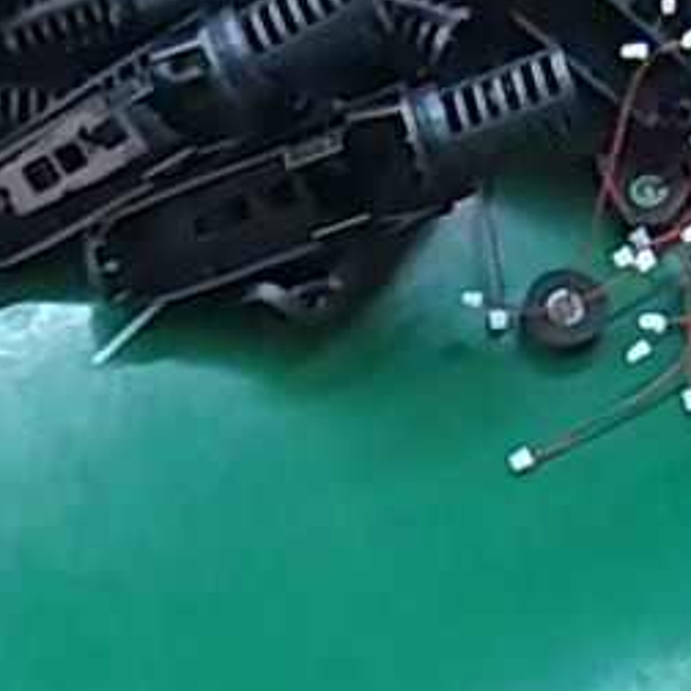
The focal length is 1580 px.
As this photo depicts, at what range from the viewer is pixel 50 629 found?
1.179 ft

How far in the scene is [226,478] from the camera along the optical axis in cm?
38.2

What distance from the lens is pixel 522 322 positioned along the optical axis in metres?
0.41

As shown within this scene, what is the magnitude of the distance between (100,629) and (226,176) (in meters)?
0.11

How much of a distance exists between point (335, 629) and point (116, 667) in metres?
0.05

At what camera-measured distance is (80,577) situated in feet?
1.20

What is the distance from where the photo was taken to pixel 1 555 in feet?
1.21

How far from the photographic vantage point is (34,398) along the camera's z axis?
15.21 inches

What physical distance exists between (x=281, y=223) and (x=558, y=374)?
0.260 ft

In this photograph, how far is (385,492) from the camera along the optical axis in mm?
386

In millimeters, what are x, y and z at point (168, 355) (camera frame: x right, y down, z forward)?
(-44, 2, 395)

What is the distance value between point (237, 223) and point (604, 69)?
0.347 ft

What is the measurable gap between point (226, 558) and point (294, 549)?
0.054 feet

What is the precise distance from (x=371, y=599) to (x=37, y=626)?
7.8cm

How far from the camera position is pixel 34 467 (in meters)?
0.38

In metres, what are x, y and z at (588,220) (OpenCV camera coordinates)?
(0.062, -0.032, 0.410)

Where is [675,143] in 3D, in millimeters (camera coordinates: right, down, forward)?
(86, -53, 417)

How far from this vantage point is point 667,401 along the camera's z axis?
0.40m
